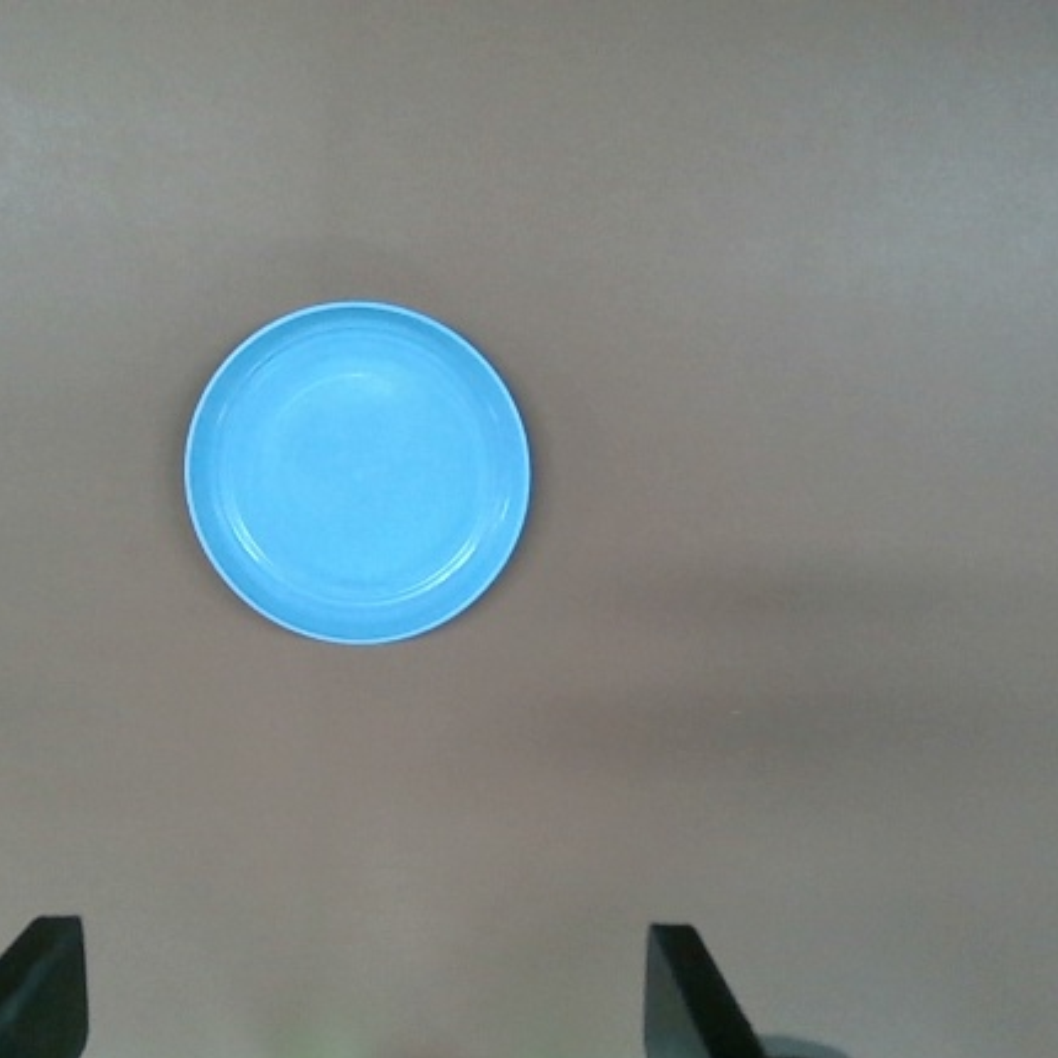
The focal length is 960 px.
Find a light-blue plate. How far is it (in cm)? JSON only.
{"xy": [357, 453], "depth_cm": 56.2}
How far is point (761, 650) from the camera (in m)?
0.602
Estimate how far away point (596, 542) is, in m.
0.583
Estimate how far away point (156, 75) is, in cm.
51.4
